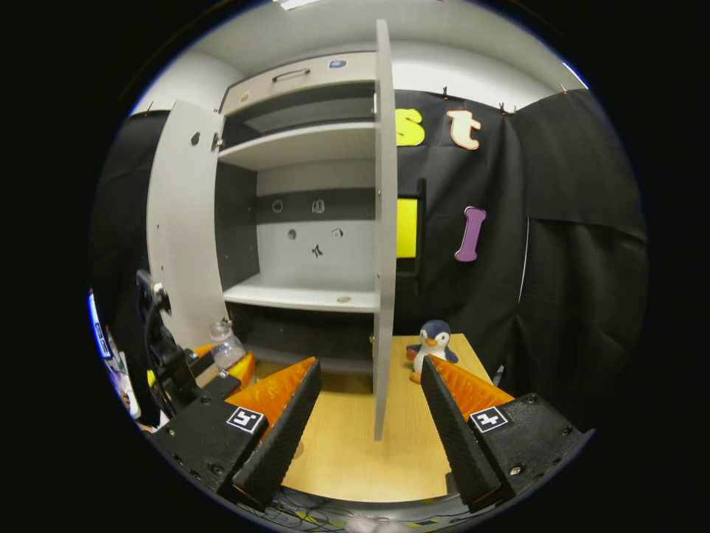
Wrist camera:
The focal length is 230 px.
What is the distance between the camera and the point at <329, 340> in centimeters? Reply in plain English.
In this image, the depth of the point at <329, 340> is roughly 69.2 centimetres.
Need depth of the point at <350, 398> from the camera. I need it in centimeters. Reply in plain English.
The point at <350, 398> sits 54.3 centimetres from the camera.
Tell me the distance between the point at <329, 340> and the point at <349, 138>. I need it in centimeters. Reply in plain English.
The actual distance between the point at <329, 340> and the point at <349, 138> is close to 66.4 centimetres.
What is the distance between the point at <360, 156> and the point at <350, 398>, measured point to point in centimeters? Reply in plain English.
distance from the point at <360, 156> to the point at <350, 398> is roughly 80.0 centimetres
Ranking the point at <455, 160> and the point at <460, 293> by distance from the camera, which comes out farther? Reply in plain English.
Comparing the point at <460, 293> and the point at <455, 160>, the more distant object is the point at <460, 293>.
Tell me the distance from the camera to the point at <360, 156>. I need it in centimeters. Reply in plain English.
From the lens, the point at <360, 156> is about 57.6 centimetres away.
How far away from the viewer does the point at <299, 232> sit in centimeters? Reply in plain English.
In this image, the depth of the point at <299, 232> is roughly 72.0 centimetres.
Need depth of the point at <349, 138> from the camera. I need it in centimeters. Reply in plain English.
The depth at the point at <349, 138> is 42.4 centimetres.
